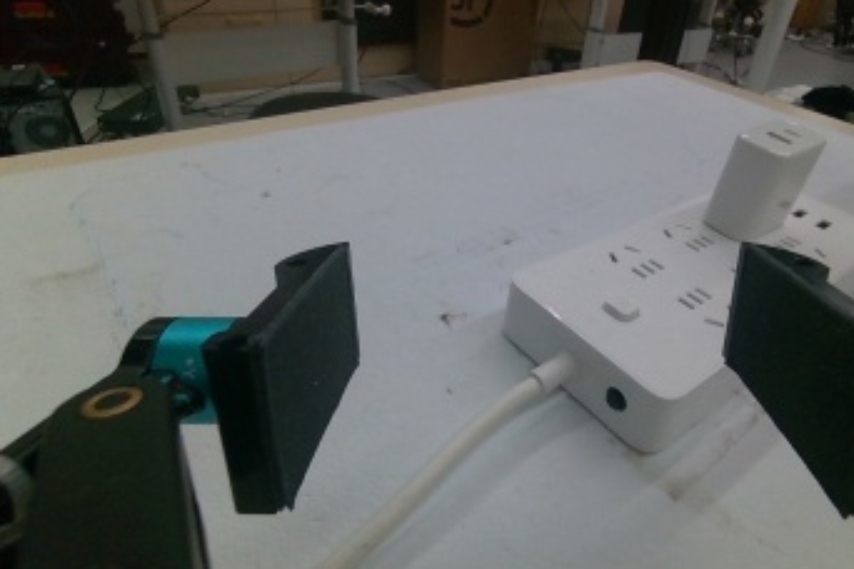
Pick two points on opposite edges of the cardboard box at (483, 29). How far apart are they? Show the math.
Actual size ~ 58.5 cm
Edges: (418, 29), (535, 29)
Size in pixels = 535 - 418 = 117 px
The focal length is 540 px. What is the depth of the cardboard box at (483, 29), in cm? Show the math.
Distance from the camera = focal length * actual size / size in pixels = 540 * 58.5 / 117 = 270.0 cm
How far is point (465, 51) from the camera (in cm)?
256.6
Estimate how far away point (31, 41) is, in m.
2.011
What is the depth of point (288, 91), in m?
2.314
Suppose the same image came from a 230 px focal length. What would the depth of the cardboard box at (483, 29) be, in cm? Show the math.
Distance from the camera = focal length * actual size / size in pixels = 230 * 58.5 / 117 = 115.0 cm
